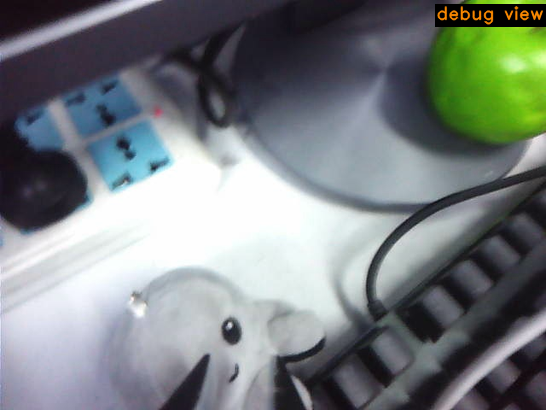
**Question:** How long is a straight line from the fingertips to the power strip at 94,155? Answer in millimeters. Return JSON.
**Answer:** {"answer_mm": 147}

